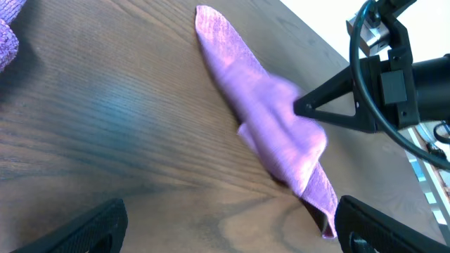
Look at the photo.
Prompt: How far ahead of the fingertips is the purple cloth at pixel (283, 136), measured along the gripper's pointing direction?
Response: 16 cm

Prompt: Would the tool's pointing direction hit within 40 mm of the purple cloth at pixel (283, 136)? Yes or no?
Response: no

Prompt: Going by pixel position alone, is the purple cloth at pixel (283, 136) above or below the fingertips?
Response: above

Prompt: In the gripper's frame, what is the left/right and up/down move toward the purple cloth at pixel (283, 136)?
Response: right: 7 cm, down: 5 cm

